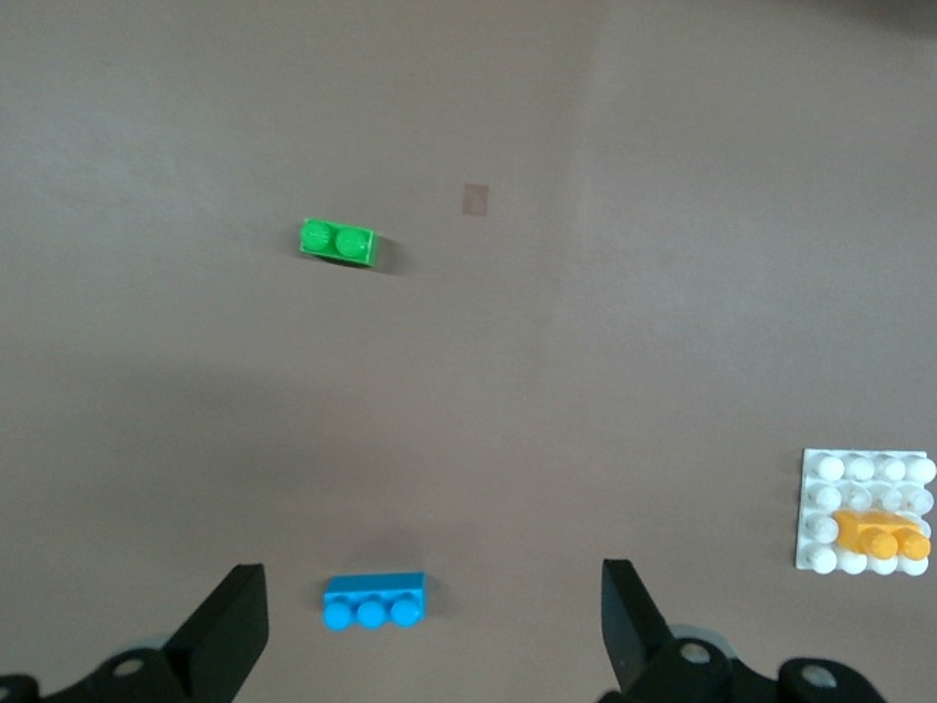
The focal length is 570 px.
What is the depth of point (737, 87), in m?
0.550
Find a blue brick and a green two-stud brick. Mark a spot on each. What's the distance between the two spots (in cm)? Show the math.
Blue brick: pixel (372, 599), depth: about 54.6 cm
Green two-stud brick: pixel (330, 240), depth: about 50.6 cm
Difference across the image: about 33.9 cm
Depth difference = 54.6 - 50.6 = 4.0 cm
Straight-line distance = sqrt(difference across the image^2 + depth difference^2) = sqrt(33.9^2 + 4.0^2) = 34.1 cm
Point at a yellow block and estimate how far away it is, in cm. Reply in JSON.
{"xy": [873, 533], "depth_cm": 54.3}
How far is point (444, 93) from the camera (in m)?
0.544
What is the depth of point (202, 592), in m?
0.580
